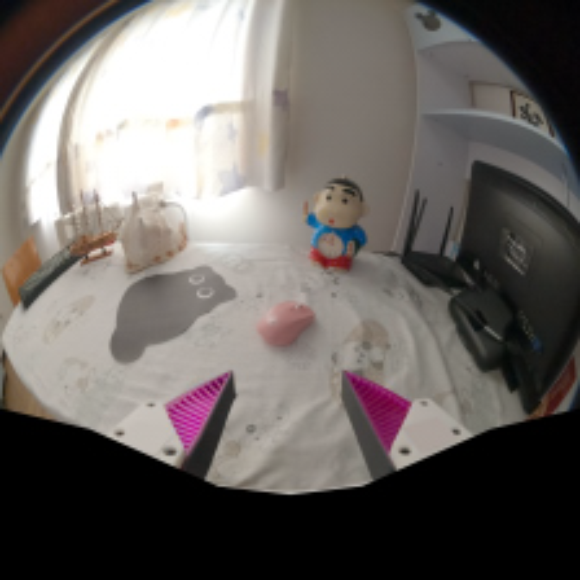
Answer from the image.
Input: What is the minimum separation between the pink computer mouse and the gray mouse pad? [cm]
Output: About 10.7 centimeters
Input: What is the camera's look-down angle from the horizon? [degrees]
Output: About 36°
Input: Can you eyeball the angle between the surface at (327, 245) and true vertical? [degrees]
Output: About 1°
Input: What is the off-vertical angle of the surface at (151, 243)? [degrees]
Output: About 2°
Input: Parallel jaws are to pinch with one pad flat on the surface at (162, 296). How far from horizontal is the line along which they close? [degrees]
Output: About 88°
